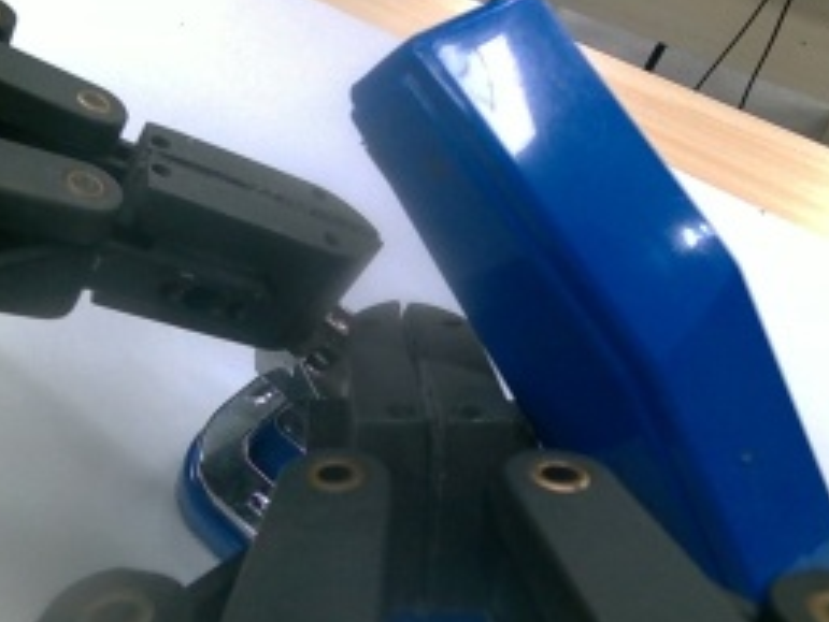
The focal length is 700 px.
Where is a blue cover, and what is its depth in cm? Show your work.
Position in the image: (582, 256)
Edge pixels: (508, 377), (724, 249)
Size in the image = sqrt((724 - 508)**2 + (377 - 249)**2) = 251 px
True size ~ 2.6 cm
Depth = focal length * true size / size in the image = 700 * 2.6 / 251 = 7.3 cm
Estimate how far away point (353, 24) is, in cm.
28.4
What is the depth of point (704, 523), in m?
0.07
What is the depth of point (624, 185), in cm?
7.0
